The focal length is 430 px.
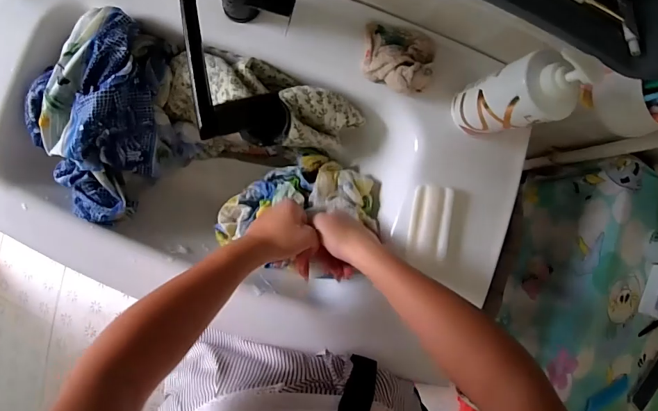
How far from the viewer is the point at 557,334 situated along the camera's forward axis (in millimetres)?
674

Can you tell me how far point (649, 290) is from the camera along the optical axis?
2.002 ft

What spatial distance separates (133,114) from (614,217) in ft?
2.577

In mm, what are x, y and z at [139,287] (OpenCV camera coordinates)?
(-244, 112, 510)

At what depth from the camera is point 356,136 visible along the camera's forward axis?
2.036ft

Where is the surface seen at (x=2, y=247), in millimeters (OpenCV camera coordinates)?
(-1207, 205, 1250)

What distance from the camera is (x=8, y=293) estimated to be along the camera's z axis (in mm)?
1248

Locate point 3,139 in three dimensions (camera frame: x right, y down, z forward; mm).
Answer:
(-469, -78, 479)

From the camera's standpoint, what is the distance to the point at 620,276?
627mm

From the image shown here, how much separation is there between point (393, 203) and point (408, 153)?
71 mm

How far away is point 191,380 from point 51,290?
1162 millimetres

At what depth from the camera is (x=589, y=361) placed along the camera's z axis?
0.622 m

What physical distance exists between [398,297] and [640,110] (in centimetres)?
38.3

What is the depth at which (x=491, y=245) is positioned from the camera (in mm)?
557

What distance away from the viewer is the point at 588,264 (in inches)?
26.19

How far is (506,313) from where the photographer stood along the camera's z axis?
0.890m
